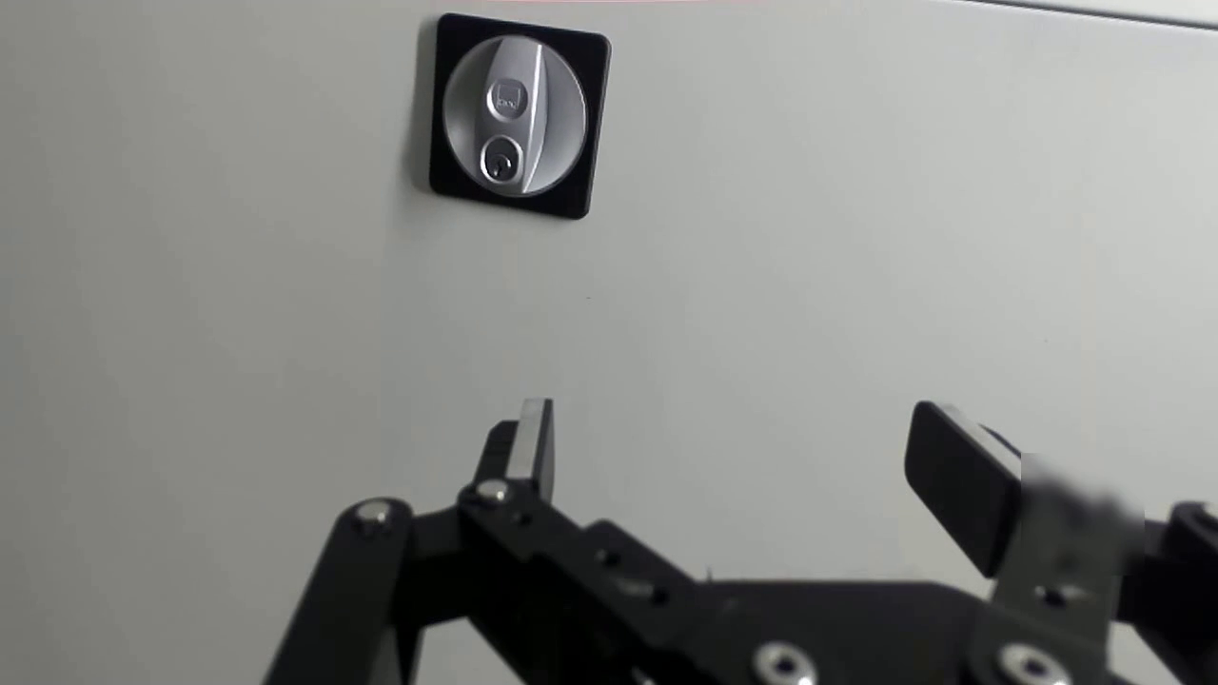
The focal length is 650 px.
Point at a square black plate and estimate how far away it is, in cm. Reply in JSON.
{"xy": [462, 29], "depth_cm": 33.4}
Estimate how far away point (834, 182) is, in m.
0.324
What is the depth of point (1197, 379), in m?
0.319
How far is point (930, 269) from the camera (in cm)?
32.6
